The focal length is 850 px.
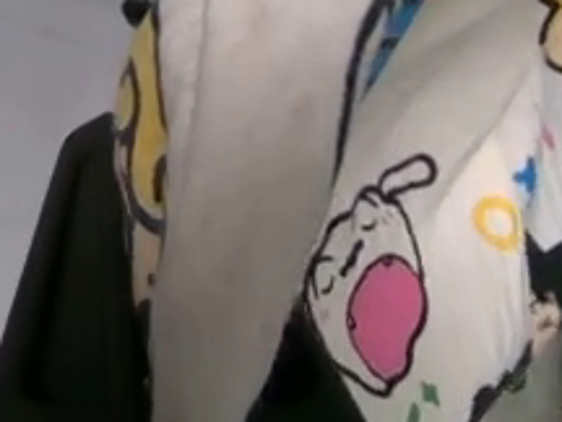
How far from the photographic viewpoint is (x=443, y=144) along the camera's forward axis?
6.78 inches

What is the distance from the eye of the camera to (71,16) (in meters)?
1.364

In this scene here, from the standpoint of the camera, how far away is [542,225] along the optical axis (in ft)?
0.655

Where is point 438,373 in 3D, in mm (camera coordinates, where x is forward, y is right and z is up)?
(170, 27, -30)

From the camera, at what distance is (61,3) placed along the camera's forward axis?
1.382 metres

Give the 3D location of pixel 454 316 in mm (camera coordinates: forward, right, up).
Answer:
(173, 31, -20)

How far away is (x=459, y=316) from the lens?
0.174 m

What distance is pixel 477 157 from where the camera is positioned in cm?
17.8

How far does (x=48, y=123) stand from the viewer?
1.315 m

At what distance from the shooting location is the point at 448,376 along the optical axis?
17.2cm

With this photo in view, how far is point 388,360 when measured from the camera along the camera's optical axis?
161 millimetres
